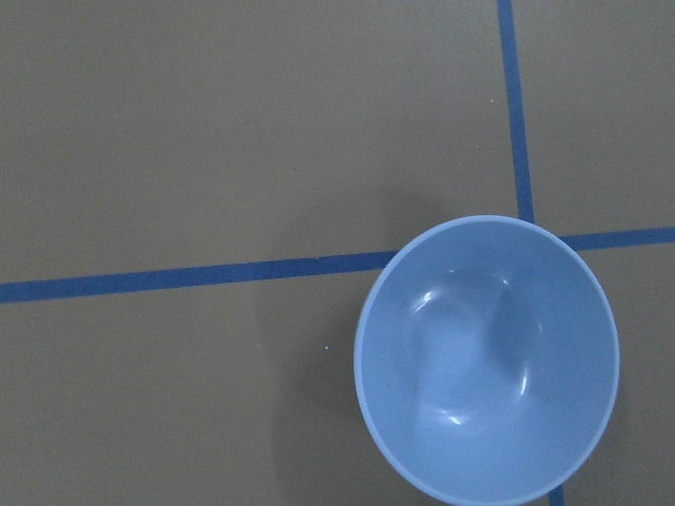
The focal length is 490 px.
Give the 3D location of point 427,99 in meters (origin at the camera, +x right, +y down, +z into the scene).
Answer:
(0.054, -0.093, 0.294)

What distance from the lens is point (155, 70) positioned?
0.264 meters

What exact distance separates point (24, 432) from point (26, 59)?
0.624ft

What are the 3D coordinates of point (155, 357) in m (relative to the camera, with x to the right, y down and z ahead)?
(-0.096, 0.054, 0.257)

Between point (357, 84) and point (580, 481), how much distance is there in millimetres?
278

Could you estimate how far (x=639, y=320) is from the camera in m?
0.316

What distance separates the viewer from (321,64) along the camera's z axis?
0.924 ft

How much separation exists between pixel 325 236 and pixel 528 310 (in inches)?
4.83

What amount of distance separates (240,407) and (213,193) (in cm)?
11.7

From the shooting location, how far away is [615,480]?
0.307m

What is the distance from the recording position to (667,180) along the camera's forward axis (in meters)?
0.325

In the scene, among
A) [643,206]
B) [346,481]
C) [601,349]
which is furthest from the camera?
[643,206]

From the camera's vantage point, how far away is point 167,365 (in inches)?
10.17

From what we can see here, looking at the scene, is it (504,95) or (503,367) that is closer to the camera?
(503,367)

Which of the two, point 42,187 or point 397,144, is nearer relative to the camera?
point 42,187

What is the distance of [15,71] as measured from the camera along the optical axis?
0.821 ft

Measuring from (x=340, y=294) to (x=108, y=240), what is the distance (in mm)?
127

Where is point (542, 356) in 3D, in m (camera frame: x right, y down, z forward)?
(0.114, 0.057, 0.273)

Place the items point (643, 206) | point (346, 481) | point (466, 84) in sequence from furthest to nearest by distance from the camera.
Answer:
point (643, 206)
point (466, 84)
point (346, 481)

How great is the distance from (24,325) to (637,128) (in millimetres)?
383

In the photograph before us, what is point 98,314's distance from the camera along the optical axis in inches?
9.95

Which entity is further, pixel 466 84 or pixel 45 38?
pixel 466 84

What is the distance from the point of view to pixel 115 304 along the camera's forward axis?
0.835 feet
